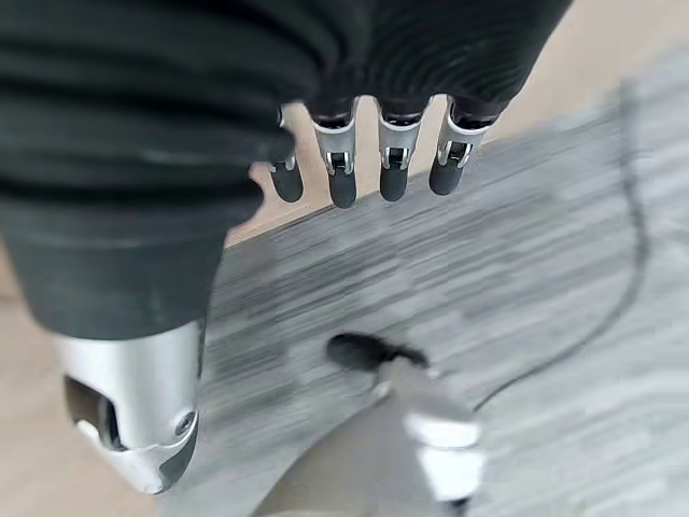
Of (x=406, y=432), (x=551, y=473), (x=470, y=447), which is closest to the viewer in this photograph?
(x=406, y=432)

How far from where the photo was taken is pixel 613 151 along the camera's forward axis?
0.567m

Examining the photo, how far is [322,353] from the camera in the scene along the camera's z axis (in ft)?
2.096

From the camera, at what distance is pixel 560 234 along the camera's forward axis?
0.590 metres

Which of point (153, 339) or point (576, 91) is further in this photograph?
point (576, 91)

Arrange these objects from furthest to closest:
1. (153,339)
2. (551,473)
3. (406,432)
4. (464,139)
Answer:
(551,473), (406,432), (464,139), (153,339)

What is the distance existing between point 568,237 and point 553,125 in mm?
191

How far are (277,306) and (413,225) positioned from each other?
0.963 ft

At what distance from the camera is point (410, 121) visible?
137 mm

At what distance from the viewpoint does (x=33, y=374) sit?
0.412m

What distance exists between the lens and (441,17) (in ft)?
0.202

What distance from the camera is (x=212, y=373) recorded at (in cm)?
66.1

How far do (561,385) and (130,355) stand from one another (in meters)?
0.723

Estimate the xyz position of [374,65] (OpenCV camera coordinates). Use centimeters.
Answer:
(0.9, -4.2, 7.0)

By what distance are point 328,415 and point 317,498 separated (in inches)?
17.55

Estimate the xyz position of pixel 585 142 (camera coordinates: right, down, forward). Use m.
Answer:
(0.429, -0.220, 0.573)

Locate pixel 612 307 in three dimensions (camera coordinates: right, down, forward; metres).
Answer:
(0.487, 0.058, 0.588)

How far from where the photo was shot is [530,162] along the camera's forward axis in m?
0.587

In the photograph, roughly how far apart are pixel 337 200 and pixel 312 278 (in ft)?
1.487

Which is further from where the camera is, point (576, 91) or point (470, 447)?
point (576, 91)

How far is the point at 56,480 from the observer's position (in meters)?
0.426

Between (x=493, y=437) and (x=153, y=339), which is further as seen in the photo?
(x=493, y=437)

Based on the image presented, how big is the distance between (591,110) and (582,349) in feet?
1.329
